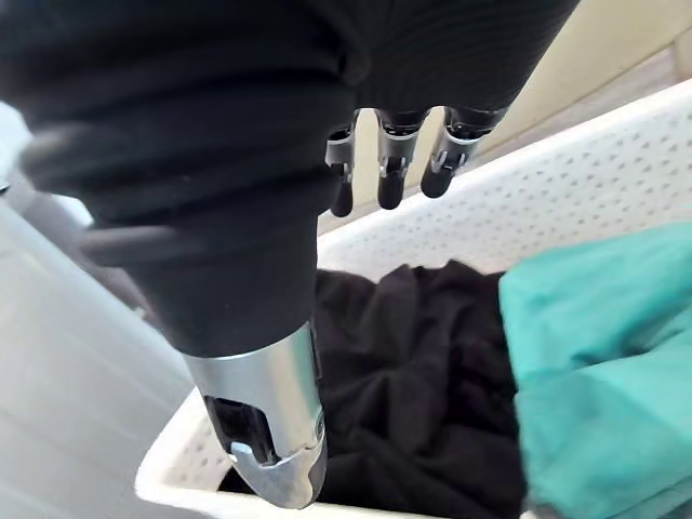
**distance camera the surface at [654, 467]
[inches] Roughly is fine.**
approx. 4 in

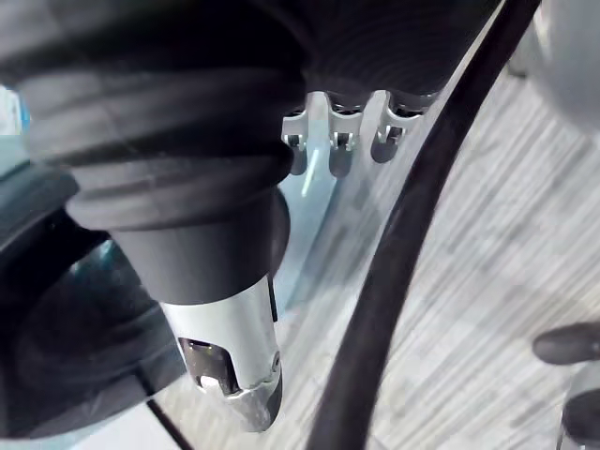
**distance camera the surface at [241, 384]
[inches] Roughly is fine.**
approx. 3 in

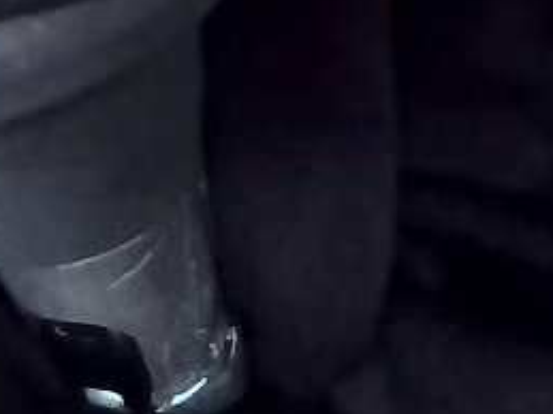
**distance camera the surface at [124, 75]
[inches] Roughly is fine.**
approx. 2 in

